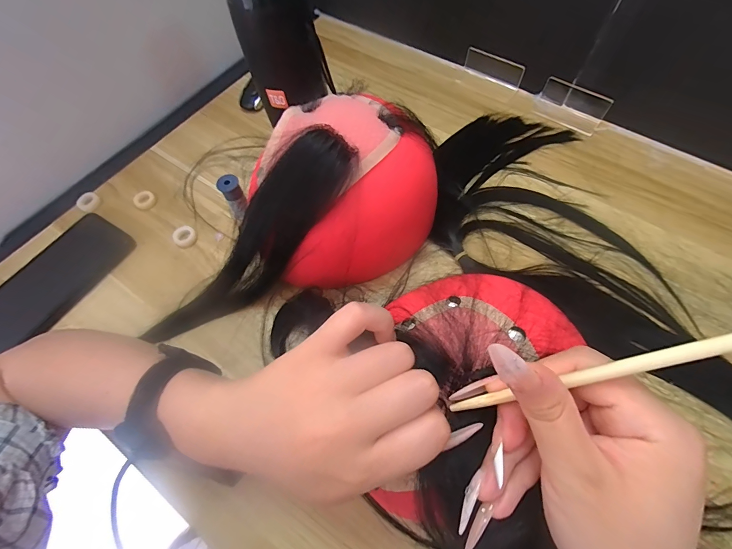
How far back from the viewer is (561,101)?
0.453 m

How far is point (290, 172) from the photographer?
0.869 feet

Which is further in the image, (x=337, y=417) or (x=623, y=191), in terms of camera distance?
(x=623, y=191)

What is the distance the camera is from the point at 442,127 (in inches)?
17.30

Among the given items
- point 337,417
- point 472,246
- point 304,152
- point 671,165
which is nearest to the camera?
point 337,417

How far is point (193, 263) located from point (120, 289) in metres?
0.078

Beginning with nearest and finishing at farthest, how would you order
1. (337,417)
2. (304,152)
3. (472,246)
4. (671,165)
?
1. (337,417)
2. (304,152)
3. (472,246)
4. (671,165)

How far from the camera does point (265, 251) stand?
0.964ft

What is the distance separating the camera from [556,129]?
43.8 cm

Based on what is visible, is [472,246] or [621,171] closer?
[472,246]

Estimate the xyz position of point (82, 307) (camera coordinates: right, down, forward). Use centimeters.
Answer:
(-29.4, 3.4, 36.2)

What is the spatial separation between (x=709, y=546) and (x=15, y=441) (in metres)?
0.467

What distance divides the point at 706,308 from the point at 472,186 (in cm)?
25.1

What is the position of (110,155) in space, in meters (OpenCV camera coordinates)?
(-0.318, -0.148, 0.434)

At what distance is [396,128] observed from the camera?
289mm

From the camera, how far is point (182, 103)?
0.476 m

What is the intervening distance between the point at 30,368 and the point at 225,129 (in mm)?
329

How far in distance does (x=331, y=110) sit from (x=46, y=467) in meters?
0.321

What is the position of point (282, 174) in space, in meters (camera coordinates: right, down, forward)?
(-0.064, -0.076, 0.267)

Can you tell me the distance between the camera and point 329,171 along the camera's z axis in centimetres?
26.1

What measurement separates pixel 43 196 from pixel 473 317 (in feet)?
1.575

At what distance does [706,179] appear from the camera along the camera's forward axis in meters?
0.391
